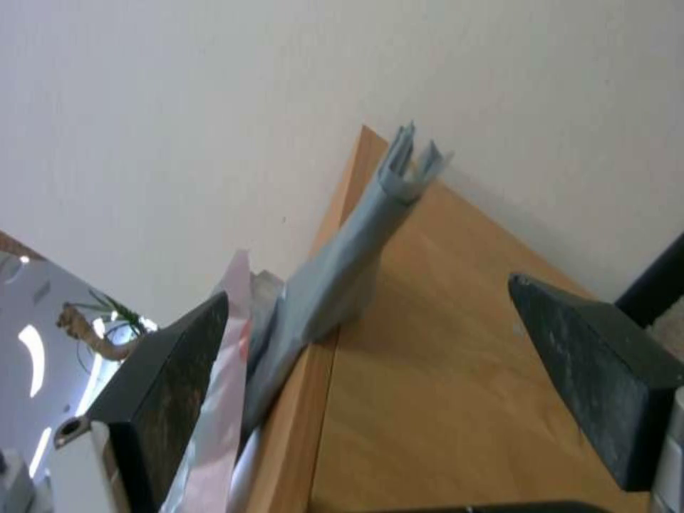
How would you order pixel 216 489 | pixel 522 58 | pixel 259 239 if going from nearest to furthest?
pixel 216 489
pixel 522 58
pixel 259 239

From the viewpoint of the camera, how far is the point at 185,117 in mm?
466

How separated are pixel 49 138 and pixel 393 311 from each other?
1.822ft

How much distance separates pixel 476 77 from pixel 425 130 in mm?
74

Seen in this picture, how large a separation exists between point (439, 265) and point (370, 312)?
0.109 meters

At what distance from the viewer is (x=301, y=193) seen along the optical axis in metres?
0.494

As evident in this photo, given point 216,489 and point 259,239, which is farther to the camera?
point 259,239

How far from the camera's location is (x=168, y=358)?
0.088m

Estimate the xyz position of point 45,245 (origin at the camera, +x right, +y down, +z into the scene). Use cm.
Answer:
(-49.6, -1.5, 57.5)

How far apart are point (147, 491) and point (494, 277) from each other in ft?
1.062

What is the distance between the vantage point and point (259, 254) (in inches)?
21.20

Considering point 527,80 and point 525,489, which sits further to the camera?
point 527,80

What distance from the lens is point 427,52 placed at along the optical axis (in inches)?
16.13

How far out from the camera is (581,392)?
0.092m

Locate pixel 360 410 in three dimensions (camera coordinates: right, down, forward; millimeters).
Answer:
(9, 54, 164)

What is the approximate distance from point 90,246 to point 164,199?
16.5cm

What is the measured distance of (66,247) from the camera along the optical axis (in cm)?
57.2

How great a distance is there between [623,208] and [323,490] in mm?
522

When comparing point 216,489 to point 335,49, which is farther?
point 335,49

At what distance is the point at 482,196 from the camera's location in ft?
1.544

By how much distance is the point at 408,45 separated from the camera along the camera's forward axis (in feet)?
1.341

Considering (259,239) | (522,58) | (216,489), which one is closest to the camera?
(216,489)

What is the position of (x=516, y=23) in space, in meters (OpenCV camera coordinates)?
(0.198, -0.200, 0.390)
